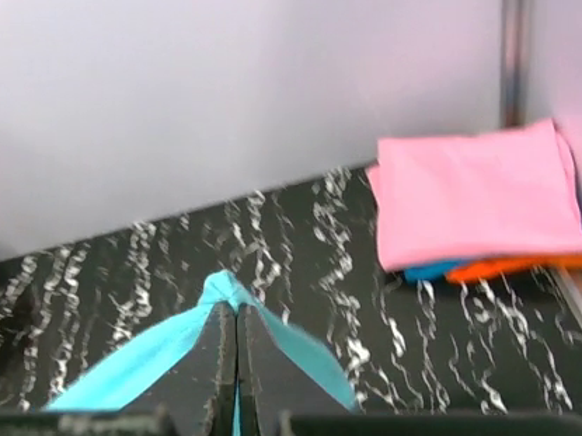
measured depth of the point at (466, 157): 793 mm
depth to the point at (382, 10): 761 mm
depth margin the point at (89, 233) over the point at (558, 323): 331 mm
